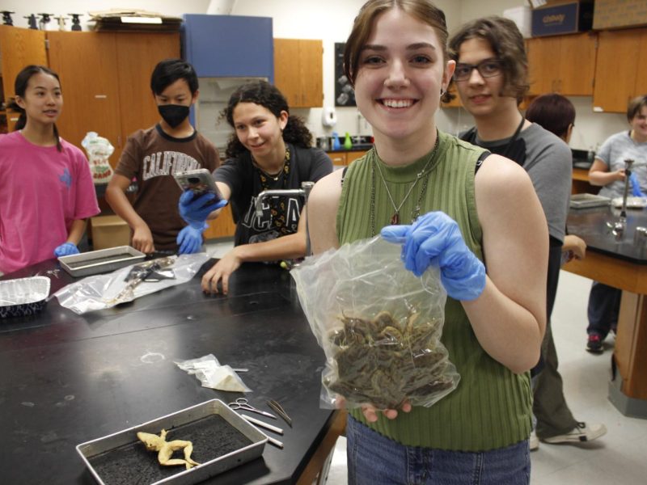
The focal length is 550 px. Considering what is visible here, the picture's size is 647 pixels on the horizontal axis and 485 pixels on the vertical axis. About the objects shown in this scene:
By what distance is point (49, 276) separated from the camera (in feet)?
6.61

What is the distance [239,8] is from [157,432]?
5940 mm

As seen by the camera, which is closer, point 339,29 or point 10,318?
point 10,318

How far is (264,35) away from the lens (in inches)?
221

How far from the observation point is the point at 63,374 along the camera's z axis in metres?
1.31

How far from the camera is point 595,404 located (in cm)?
277

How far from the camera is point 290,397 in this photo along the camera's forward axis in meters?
1.20

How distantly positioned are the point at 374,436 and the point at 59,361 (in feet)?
2.75

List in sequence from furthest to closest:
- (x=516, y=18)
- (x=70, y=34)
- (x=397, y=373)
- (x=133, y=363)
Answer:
(x=516, y=18), (x=70, y=34), (x=133, y=363), (x=397, y=373)

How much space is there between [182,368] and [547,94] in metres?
1.80

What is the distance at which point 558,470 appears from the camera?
2282 millimetres

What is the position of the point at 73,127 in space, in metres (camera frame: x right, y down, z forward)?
(-2.35, -1.08, 5.11)

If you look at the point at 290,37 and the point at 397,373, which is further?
the point at 290,37

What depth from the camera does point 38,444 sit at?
3.39 feet

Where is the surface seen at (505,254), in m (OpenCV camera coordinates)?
(0.28, 0.02, 0.87)

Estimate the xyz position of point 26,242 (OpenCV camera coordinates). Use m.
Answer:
(-1.29, 0.00, 2.36)

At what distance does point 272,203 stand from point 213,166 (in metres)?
0.78

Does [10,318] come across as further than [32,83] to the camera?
No

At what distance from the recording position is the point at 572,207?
128 inches

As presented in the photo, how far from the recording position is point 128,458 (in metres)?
0.97

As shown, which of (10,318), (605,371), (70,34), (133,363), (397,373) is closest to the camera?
(397,373)

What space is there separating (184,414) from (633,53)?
5301mm

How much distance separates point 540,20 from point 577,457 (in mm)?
4726
